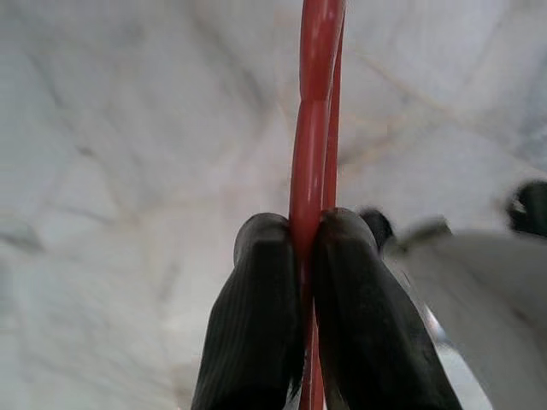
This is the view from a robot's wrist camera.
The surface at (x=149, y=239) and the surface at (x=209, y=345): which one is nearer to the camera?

The surface at (x=209, y=345)

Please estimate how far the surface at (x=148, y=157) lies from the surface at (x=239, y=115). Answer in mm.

204 mm

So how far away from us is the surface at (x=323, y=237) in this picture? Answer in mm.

79 mm

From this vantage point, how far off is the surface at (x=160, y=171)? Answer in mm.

677 mm

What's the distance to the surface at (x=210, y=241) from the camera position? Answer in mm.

659 mm

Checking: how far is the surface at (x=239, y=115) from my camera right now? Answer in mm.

648 mm

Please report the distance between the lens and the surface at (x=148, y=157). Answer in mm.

685 mm

